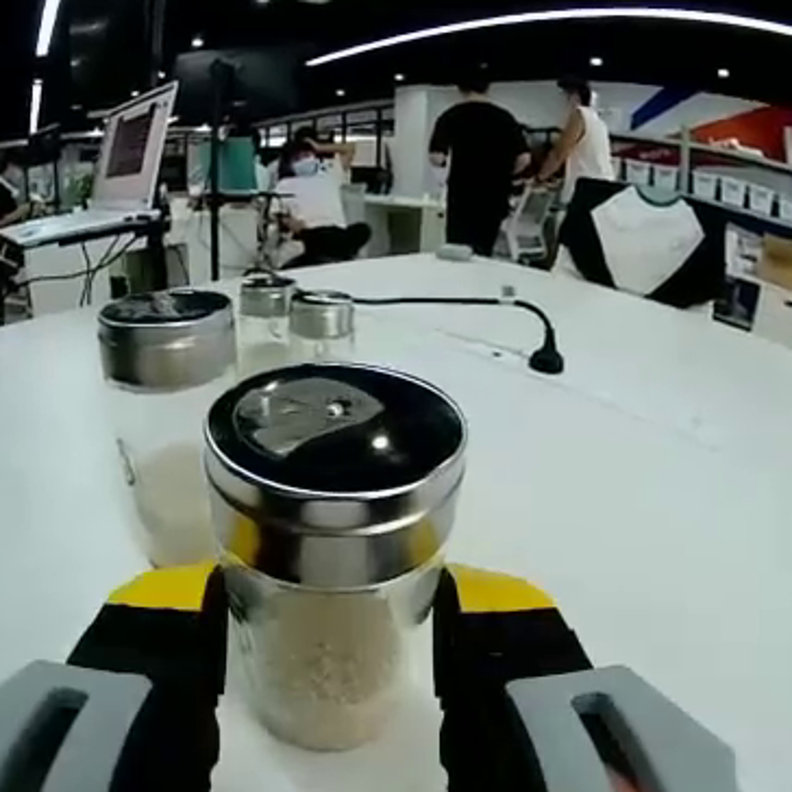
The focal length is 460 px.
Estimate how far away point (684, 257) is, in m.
0.834
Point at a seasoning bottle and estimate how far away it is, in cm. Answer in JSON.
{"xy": [331, 460], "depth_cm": 7.9}
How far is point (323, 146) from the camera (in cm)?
259.2
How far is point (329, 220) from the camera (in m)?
2.622
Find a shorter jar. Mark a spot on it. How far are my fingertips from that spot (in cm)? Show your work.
Where the fingertips would meet: at (368, 551), depth ~ 12.8 cm
Shorter jar: at (323, 314), depth ~ 29.4 cm
Forward = object depth - fingertip depth = 29.4 - 12.8 = 16.6 cm
Right of the fingertips ~ -1.6 cm
Down from the fingertips ~ -8.7 cm
Straight-line distance = sqrt(forward**2 + right**2 + down**2) = sqrt(16.6**2 + (-1.6)**2 + (-8.7)**2) = 18.8 cm
